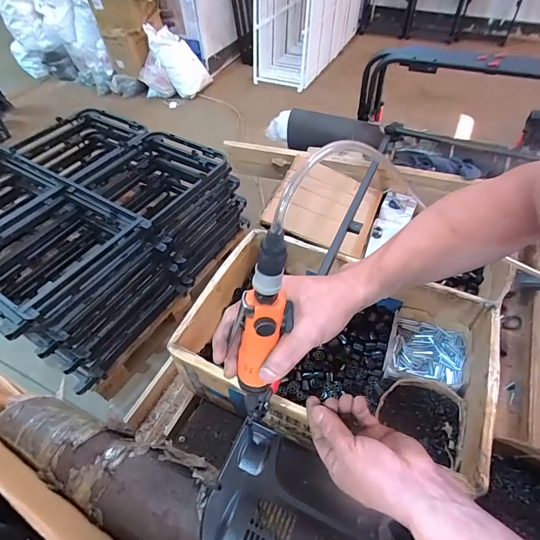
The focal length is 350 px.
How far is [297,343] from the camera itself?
0.335 metres

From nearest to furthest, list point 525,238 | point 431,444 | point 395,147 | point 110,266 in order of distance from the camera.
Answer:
point 525,238, point 431,444, point 395,147, point 110,266

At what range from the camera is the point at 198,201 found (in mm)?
1586

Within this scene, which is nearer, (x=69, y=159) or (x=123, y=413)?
(x=123, y=413)

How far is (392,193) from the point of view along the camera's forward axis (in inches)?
36.61

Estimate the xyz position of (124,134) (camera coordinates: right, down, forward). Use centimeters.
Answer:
(-80.2, -75.2, 194.9)

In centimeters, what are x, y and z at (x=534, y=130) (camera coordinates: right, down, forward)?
(69.2, -36.6, 92.1)

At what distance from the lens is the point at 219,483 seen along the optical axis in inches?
16.86

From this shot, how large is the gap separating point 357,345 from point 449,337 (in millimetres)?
191

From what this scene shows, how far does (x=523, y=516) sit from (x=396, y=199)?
0.691 m

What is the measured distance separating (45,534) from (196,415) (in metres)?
0.355

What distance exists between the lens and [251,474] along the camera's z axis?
43.4 centimetres

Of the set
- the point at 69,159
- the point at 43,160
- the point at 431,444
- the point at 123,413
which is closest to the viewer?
the point at 431,444

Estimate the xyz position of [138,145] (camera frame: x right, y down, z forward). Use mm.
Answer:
(-653, -622, 1753)

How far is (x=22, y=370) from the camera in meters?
1.526

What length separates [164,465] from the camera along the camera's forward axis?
49.1cm

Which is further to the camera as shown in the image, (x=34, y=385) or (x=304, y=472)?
(x=34, y=385)

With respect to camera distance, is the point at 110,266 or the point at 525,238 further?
the point at 110,266

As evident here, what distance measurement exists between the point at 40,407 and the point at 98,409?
2.974 feet

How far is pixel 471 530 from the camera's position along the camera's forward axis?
307mm

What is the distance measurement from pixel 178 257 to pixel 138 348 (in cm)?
42.1

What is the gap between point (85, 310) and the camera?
1.212m

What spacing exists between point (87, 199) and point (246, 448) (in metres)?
1.377
